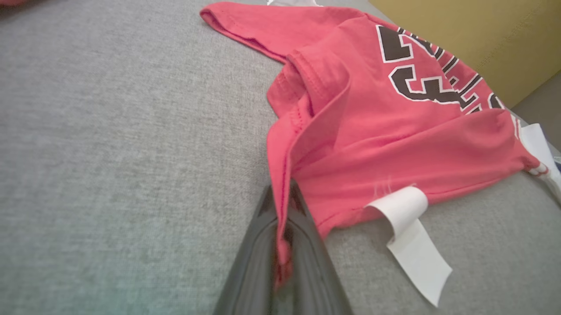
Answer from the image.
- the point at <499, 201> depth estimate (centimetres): 16
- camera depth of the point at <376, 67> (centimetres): 19
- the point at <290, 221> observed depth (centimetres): 8
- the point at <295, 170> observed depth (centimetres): 10
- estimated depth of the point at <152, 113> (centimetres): 10
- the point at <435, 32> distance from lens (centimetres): 69
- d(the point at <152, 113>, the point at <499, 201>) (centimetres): 24
